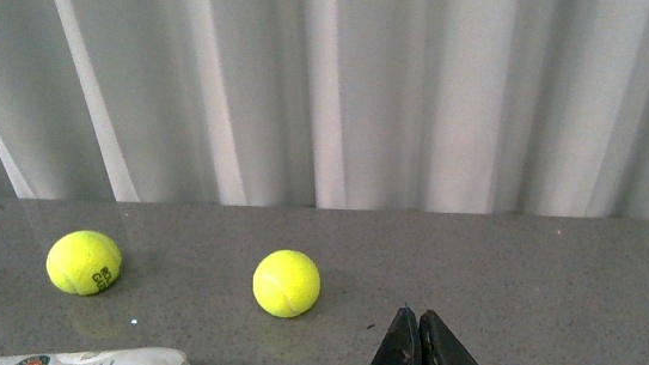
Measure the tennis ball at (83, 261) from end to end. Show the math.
True span ≈ 6.8 cm
Edge pixels: (83, 231), (83, 294)
Apparent span = 294 - 231 = 63 px
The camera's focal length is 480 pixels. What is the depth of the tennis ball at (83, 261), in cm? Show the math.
Distance from the camera = focal length · true span / apparent span = 480 · 6.8 / 63 = 51.8 cm
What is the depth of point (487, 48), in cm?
55.6
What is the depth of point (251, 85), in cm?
60.6
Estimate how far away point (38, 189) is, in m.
0.71
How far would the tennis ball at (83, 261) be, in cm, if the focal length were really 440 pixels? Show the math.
Distance from the camera = focal length · true span / apparent span = 440 · 6.8 / 63 = 47.5 cm
